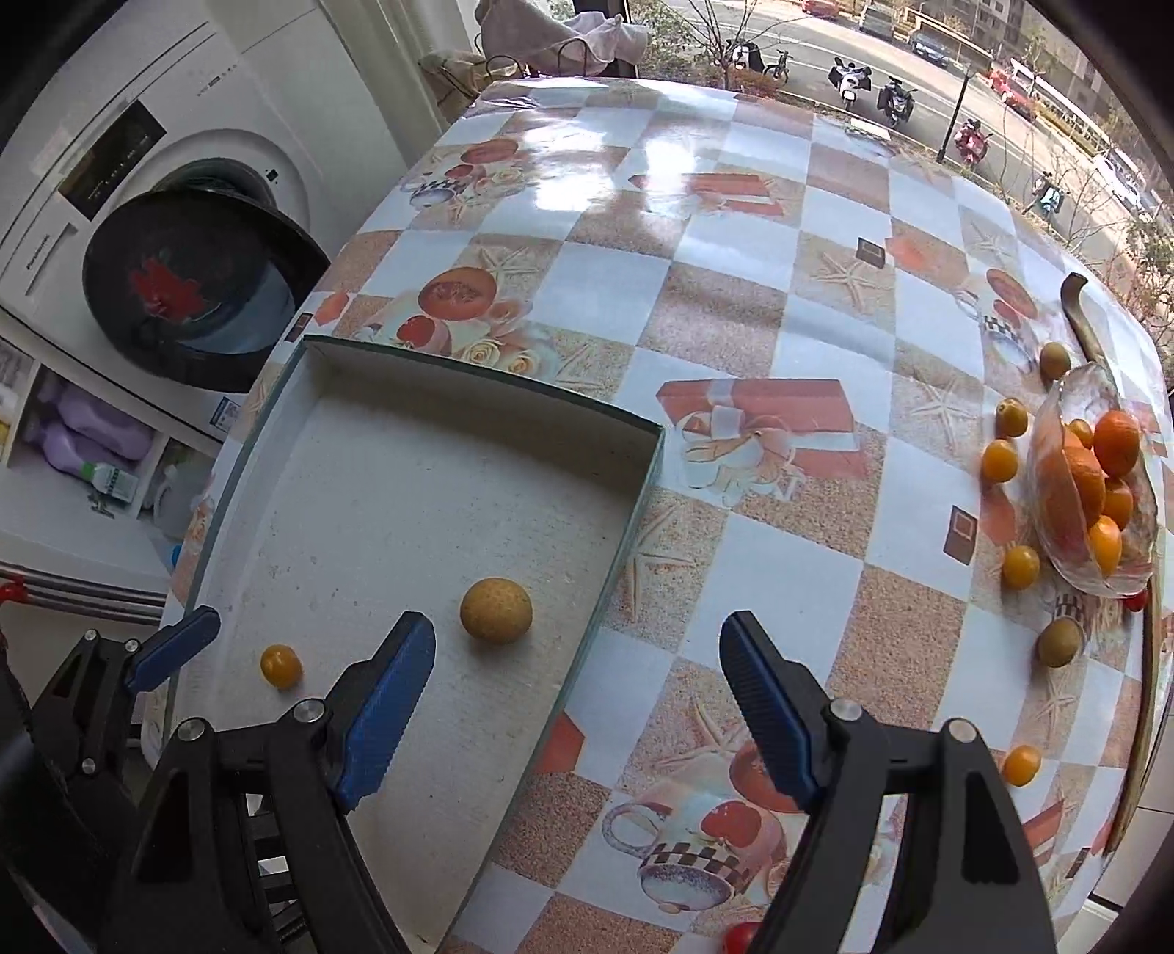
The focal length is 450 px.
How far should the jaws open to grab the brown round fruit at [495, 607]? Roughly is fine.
~3 centimeters
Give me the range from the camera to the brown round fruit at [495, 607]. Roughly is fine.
~16 centimeters
